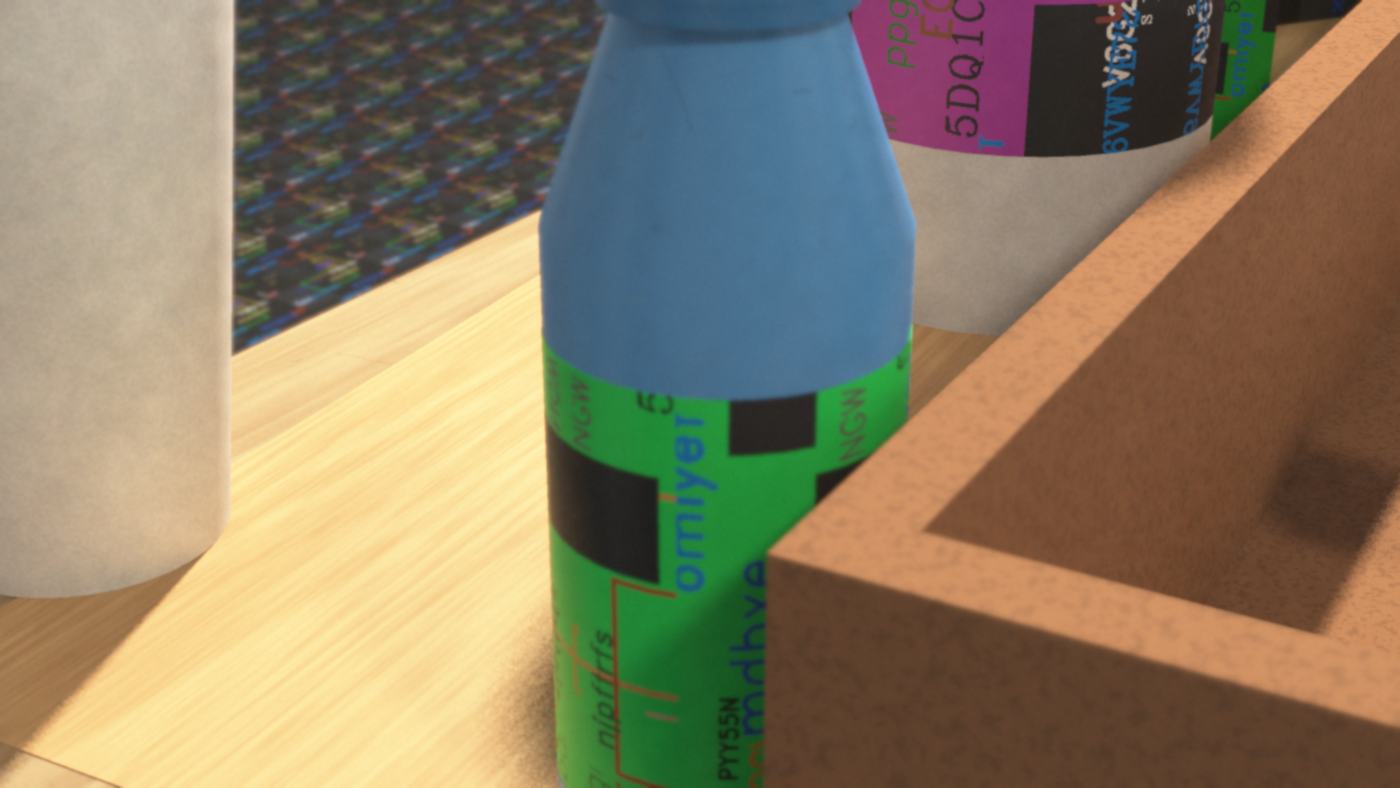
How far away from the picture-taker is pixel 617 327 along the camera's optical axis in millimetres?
224

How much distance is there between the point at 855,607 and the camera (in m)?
0.20

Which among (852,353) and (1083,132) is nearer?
(852,353)

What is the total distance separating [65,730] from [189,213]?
8.1 centimetres

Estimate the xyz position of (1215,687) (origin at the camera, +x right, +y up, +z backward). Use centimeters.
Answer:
(4.5, -2.6, -17.9)

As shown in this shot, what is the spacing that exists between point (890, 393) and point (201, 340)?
141 mm

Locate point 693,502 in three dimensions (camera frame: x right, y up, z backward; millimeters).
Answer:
(-1, -12, -230)

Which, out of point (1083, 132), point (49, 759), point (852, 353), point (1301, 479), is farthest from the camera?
point (1083, 132)

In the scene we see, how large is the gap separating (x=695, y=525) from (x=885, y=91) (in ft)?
0.69

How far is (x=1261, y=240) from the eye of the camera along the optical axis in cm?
30.8

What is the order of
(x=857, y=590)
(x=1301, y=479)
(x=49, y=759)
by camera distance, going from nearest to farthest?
1. (x=857, y=590)
2. (x=49, y=759)
3. (x=1301, y=479)

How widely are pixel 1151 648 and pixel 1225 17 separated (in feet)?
1.08

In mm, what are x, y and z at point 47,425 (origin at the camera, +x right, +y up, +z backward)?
(-102, -5, -319)

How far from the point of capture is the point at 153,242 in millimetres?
314

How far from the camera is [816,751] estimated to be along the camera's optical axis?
20.4 centimetres

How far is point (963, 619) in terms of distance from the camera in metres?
0.19

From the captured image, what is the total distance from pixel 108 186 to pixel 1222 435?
0.17 meters

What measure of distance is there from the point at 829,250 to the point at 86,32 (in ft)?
0.42

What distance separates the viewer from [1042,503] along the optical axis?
236mm

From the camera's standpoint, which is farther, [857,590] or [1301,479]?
[1301,479]

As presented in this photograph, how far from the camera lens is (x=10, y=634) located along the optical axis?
32.5 centimetres

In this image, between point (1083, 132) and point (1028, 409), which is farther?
point (1083, 132)

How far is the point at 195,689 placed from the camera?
1.021 feet
